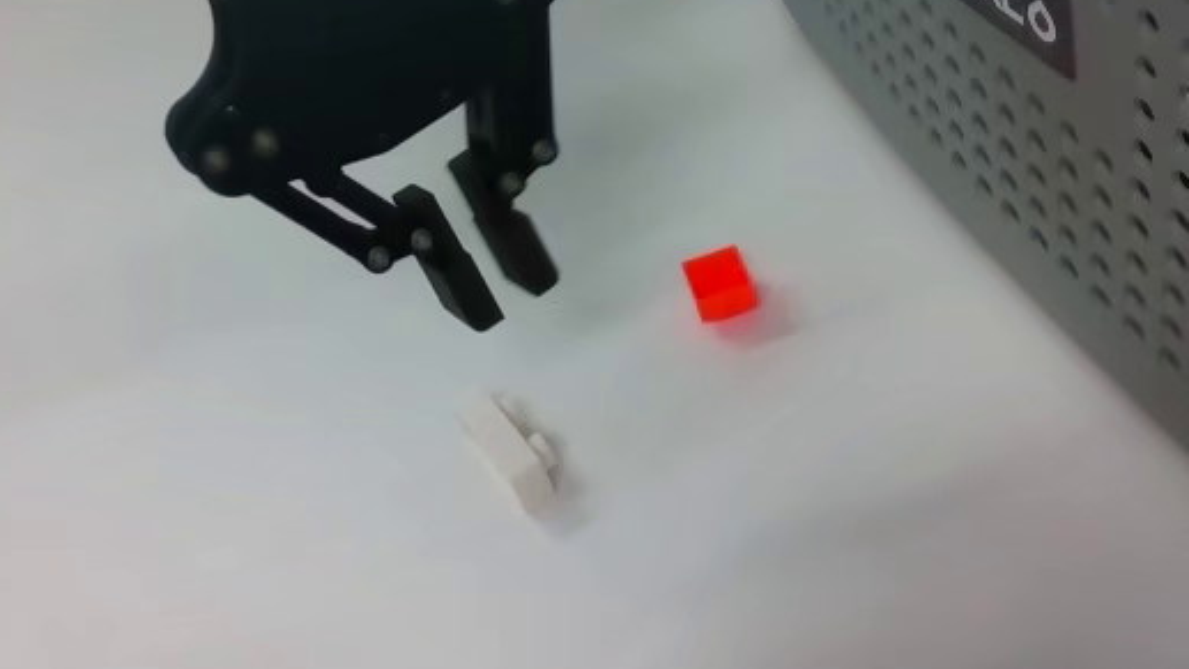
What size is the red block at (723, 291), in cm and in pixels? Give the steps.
Actual size ≈ 1.7 cm
Endpoints: (711, 254), (732, 315)
Size in the image = √((732 − 711)² + (315 − 254)²) = 65 px
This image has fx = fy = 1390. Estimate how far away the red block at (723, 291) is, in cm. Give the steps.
Depth = focal length × actual size / size in the image = 1390 × 1.7 / 65 = 36.4 cm
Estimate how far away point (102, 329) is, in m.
0.457
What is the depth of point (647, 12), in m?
0.479
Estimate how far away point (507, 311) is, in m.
0.405
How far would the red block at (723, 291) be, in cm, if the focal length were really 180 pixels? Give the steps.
Depth = focal length × actual size / size in the image = 180 × 1.7 / 65 = 4.7 cm
